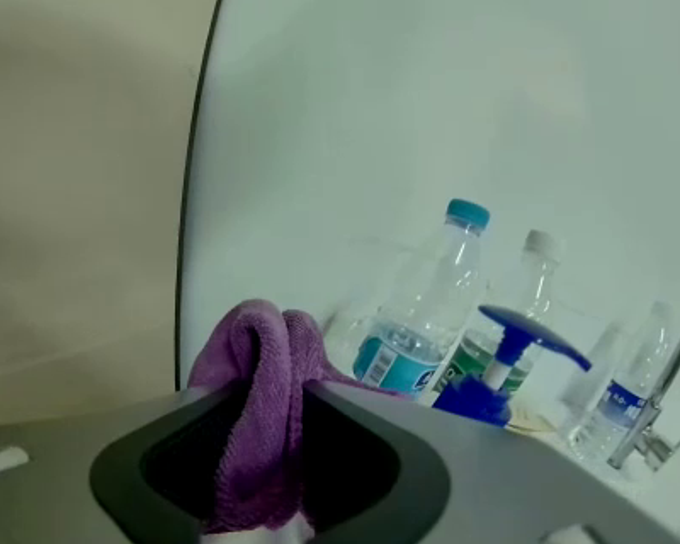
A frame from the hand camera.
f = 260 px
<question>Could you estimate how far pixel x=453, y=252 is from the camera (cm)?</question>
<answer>19.2 cm</answer>
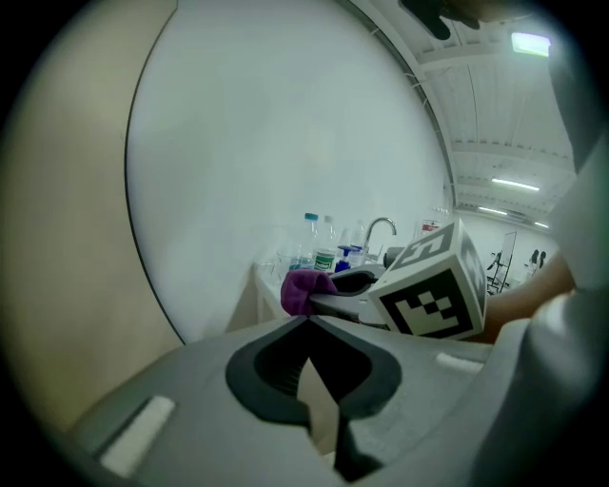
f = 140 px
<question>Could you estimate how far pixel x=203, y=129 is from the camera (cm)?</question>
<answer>27.4 cm</answer>
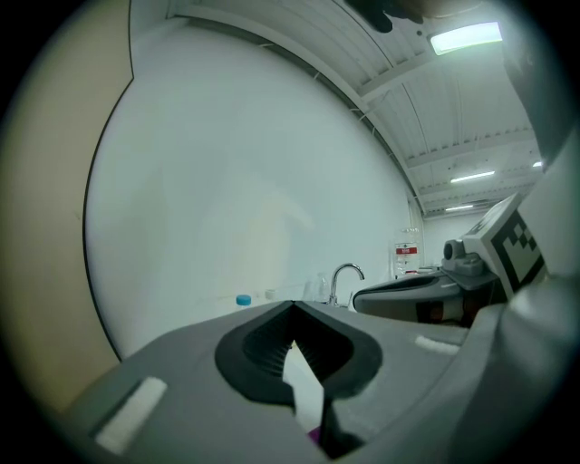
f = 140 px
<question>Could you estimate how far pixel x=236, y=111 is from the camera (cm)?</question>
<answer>45.5 cm</answer>
